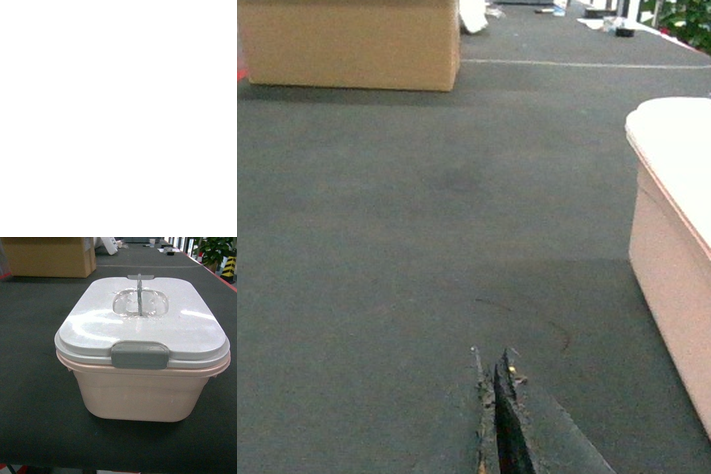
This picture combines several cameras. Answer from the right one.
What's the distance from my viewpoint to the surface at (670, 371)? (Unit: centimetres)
42.1

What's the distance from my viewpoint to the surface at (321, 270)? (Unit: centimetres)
52.9

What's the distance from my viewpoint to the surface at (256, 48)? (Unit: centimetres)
114.8

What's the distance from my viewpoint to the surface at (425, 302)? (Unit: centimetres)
49.0

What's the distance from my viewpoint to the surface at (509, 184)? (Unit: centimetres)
74.0

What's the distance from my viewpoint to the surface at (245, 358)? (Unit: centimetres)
41.3

